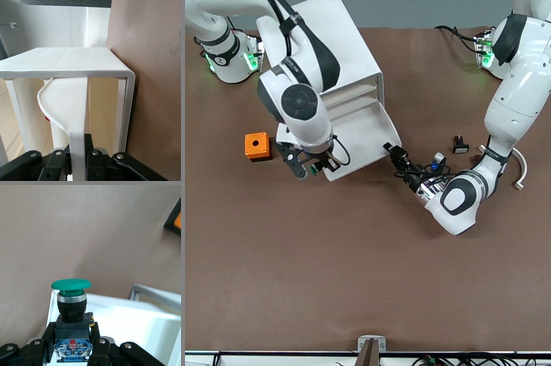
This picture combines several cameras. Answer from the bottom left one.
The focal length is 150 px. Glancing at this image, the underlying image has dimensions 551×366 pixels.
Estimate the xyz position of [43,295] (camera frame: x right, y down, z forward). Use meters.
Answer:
(-0.099, 0.043, 0.302)

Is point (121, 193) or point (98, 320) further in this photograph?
point (121, 193)

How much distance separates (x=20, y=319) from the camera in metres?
0.30

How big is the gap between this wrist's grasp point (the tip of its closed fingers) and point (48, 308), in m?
0.16

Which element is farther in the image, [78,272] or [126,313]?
[78,272]

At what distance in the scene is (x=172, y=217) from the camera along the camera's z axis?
30.1 cm

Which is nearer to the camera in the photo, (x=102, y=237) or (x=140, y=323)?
(x=140, y=323)

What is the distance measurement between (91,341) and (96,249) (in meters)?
0.20

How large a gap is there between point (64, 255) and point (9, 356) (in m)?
0.22

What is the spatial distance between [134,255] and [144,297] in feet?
0.29

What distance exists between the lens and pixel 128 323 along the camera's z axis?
27.5 centimetres

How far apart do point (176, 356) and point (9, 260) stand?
0.34m

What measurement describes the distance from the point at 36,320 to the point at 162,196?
0.37 meters

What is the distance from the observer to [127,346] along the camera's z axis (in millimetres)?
108

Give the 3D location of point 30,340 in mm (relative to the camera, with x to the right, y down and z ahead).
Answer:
(-51, 55, 120)

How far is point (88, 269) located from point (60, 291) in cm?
17.4

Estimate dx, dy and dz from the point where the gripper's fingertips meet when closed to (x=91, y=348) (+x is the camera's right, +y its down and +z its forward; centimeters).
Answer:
(2.0, 0.6, -3.0)

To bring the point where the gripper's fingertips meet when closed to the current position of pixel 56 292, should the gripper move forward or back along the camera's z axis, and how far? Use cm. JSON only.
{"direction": "forward", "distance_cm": 9.2}

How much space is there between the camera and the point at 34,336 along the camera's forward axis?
12.20 inches

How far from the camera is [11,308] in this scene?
294mm

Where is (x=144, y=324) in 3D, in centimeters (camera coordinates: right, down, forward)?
(10.1, 9.1, 27.8)

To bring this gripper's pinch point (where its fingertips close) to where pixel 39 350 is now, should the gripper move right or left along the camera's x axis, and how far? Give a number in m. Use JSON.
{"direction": "left", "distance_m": 0.017}

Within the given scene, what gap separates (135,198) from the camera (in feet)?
0.97

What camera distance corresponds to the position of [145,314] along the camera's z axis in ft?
0.80

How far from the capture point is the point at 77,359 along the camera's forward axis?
131 mm
